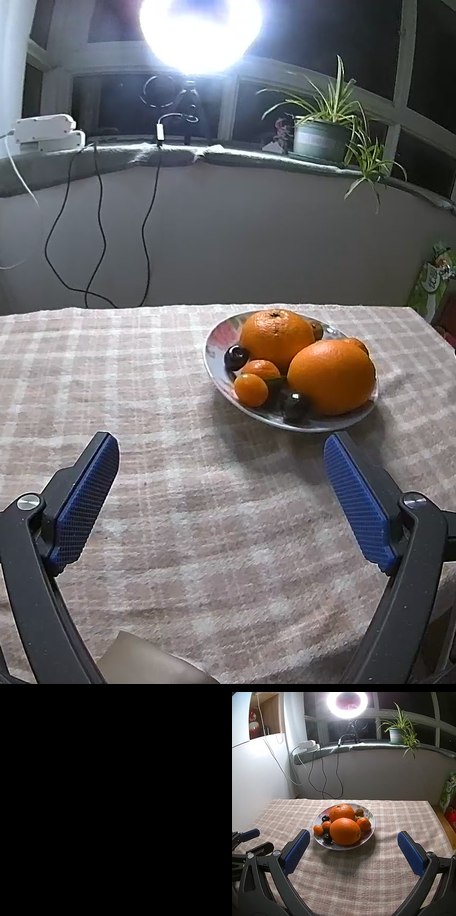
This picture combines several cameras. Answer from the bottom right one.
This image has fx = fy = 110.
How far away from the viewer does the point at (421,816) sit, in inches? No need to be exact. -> 12 inches.
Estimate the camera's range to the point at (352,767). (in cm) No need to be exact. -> 64 centimeters.
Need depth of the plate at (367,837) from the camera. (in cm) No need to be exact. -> 24 centimeters.
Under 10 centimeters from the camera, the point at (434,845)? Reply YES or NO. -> NO.
